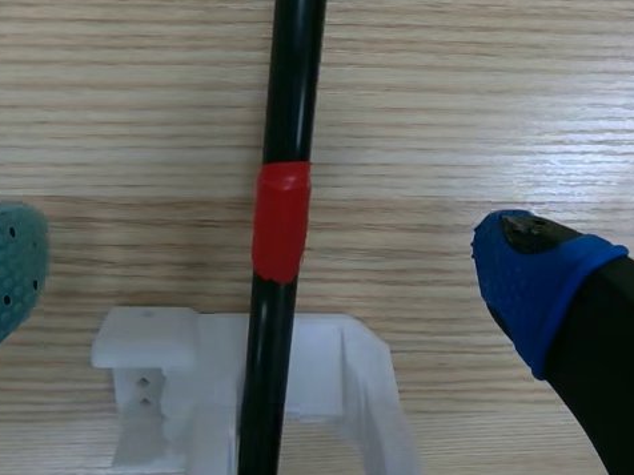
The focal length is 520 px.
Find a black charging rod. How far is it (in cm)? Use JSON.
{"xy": [296, 52], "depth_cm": 11.9}
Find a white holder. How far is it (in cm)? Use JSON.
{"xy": [326, 403], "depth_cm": 15.9}
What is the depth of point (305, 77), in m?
0.121
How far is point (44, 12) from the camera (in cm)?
13.4
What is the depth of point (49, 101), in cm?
14.2
